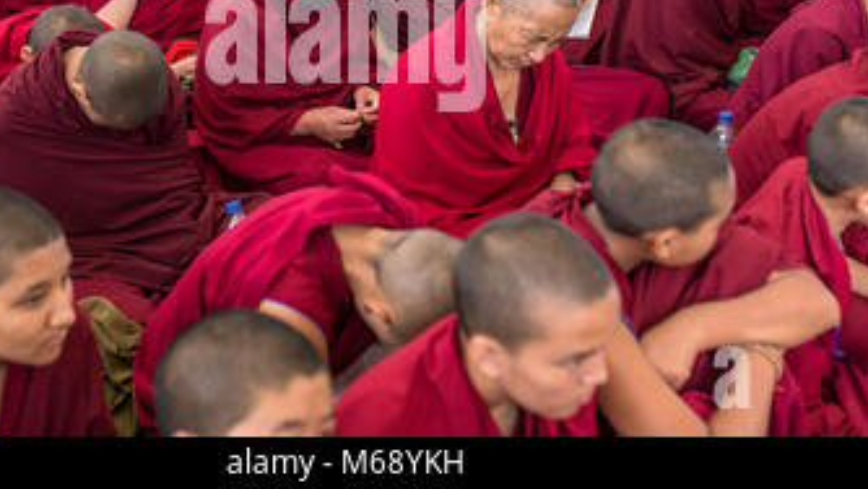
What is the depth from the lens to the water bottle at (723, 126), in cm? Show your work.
Edge pixels: (731, 111), (719, 144)
Physical size across the line of sight ~ 11.0 cm
Size in the image = sqrt((731 - 719)**2 + (144 - 111)**2) = 35 px
Focal length ~ 1280 px
Distance = focal length * physical size / size in the image = 1280 * 11.0 / 35 = 402.3 cm
